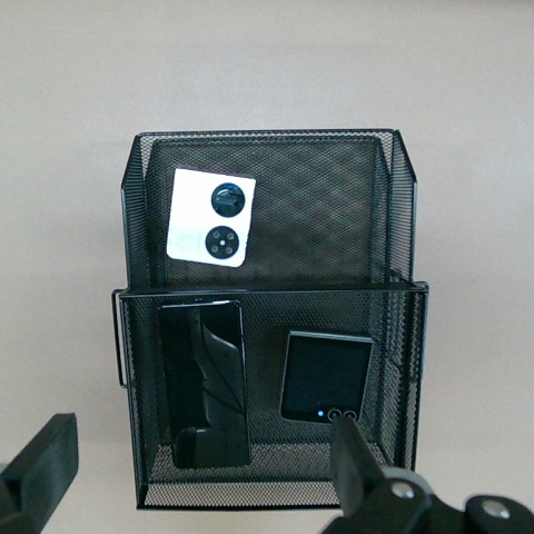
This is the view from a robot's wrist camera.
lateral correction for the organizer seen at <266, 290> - Right
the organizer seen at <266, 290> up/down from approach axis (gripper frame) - Up by 2.1 centimetres
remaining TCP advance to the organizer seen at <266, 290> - 18.1 centimetres
